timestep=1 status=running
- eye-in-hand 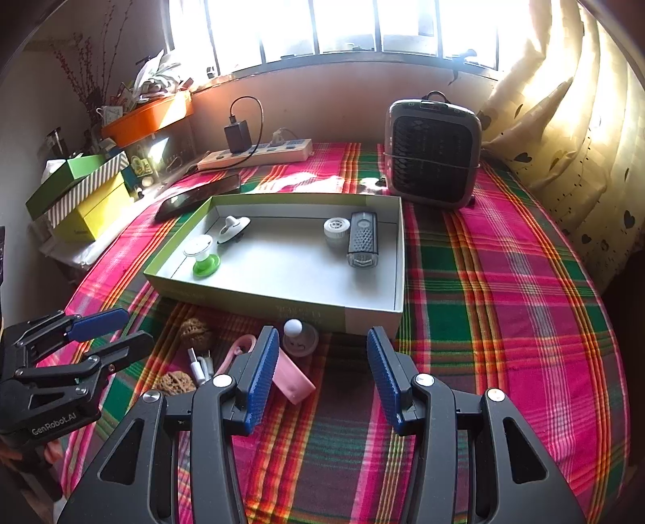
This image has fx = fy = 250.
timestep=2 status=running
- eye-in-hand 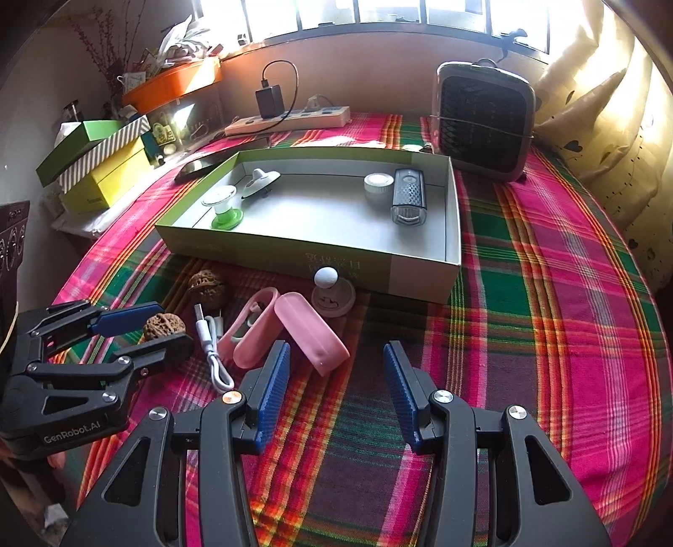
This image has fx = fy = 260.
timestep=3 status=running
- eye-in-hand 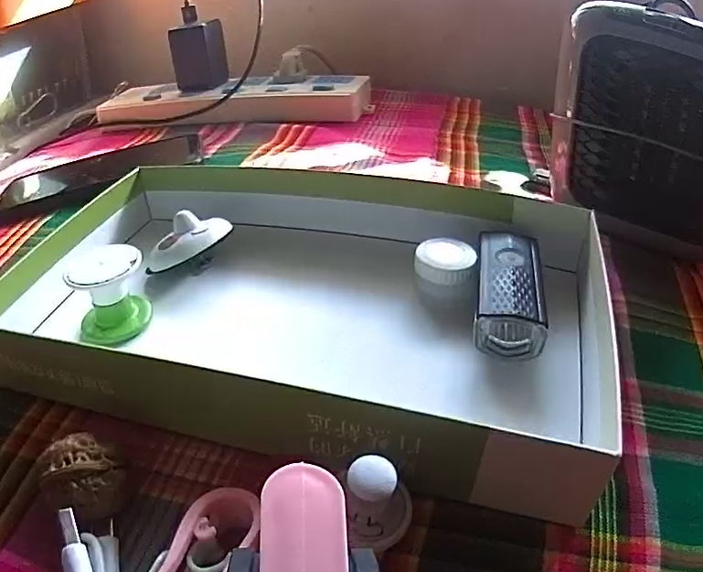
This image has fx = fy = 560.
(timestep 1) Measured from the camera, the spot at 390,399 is 7.6 centimetres away.
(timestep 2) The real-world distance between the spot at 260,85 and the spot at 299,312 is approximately 64.9 centimetres.
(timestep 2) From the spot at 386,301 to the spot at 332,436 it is 8.5 centimetres.
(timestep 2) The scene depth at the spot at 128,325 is 13.9 centimetres.
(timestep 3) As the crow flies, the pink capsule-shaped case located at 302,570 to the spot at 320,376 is 11.2 centimetres.
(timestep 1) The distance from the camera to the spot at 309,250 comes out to 25.2 centimetres.
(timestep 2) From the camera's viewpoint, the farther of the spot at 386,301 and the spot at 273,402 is the spot at 386,301.
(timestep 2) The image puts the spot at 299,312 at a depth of 13.2 centimetres.
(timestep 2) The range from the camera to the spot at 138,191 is 37.3 centimetres.
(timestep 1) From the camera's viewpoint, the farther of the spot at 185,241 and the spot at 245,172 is the spot at 245,172.
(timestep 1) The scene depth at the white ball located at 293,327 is 15.7 centimetres.
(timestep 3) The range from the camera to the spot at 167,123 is 49.5 centimetres.
